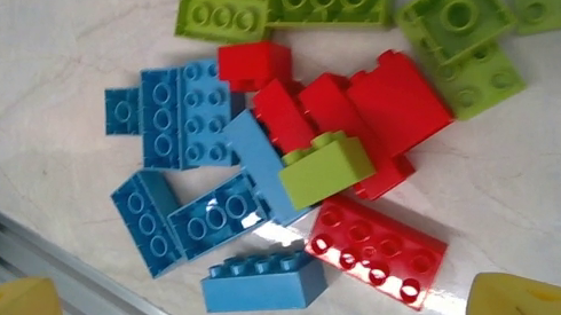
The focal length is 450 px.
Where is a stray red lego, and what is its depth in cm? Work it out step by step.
Position in the image: (390, 256)
Endpoints: (315, 222), (434, 278)
Size in the image = sqrt((434 - 315)^2 + (278 - 222)^2) = 132 px
Real size: about 6.2 cm
Depth = focal length * real size / size in the image = 450 * 6.2 / 132 = 21.1 cm
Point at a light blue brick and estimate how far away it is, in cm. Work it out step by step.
Position in the image: (278, 281)
Endpoints: (203, 289), (324, 277)
Size in the image = sqrt((324 - 203)^2 + (289 - 277)^2) = 122 px
Real size: about 6.9 cm
Depth = focal length * real size / size in the image = 450 * 6.9 / 122 = 25.5 cm
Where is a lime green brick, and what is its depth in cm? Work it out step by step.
Position in the image: (322, 170)
Endpoints: (284, 187), (362, 146)
Size in the image = sqrt((362 - 284)^2 + (187 - 146)^2) = 88 px
Real size: about 3.9 cm
Depth = focal length * real size / size in the image = 450 * 3.9 / 88 = 19.9 cm
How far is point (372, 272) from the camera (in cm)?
22.2
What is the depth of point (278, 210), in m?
0.233
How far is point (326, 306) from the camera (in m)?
0.255
